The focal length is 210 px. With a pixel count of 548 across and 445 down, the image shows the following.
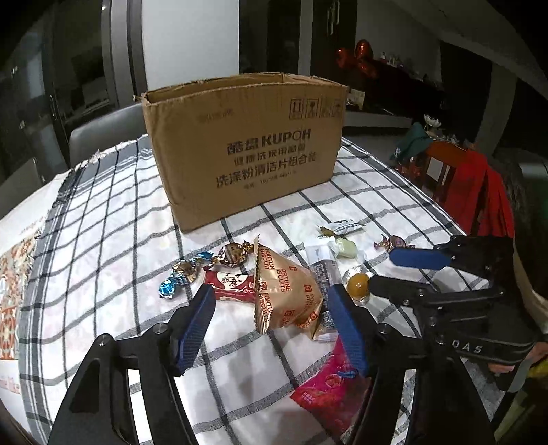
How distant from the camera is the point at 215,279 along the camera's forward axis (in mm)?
173

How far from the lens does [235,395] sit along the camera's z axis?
0.382 ft

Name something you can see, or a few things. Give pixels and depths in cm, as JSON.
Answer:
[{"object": "gold fortune-biscuit packet", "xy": [284, 291], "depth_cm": 13.7}]

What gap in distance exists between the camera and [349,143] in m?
0.439

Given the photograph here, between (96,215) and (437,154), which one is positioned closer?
(96,215)

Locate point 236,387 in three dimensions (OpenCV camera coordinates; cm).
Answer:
(-2.8, 12.4, 12.1)

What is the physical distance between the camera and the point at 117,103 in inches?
40.04

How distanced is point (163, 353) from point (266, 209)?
22.0 centimetres

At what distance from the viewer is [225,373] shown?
129 millimetres

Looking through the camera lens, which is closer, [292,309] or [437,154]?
[292,309]

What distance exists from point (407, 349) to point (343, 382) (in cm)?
7.2

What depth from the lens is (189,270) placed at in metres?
0.183

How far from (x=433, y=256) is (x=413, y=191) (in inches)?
9.02

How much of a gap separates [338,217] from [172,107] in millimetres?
222

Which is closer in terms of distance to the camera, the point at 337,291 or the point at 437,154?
the point at 337,291

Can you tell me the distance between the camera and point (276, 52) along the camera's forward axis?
95.40 inches

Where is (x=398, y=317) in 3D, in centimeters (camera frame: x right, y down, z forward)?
(12.1, 9.0, 16.3)

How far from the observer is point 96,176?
1.172ft
